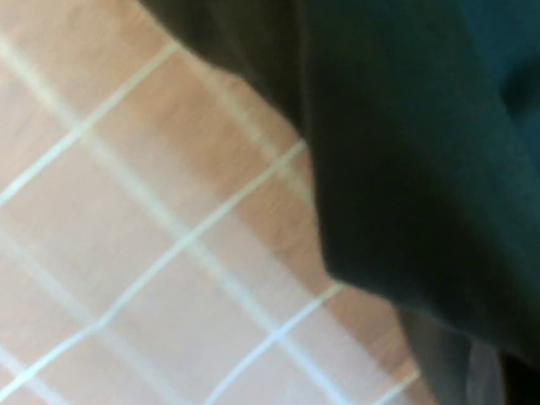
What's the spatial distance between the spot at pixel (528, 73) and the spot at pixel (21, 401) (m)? About 0.201 m.
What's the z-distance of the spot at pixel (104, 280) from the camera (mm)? About 191 mm.
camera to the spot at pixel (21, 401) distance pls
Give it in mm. About 206 mm.
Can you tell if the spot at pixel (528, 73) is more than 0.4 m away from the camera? Nope.
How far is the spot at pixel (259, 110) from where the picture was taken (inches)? About 6.9 in.
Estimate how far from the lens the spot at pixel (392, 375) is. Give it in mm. About 205 mm.
